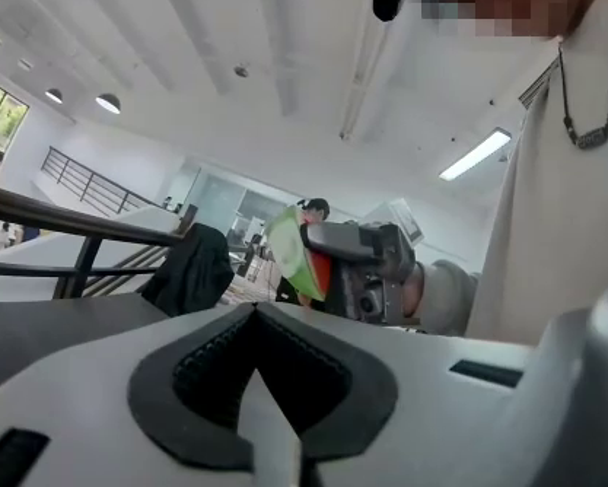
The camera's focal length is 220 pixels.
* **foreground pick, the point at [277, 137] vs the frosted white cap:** Not found
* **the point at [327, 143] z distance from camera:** 372 centimeters
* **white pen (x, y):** Can't see any white pen
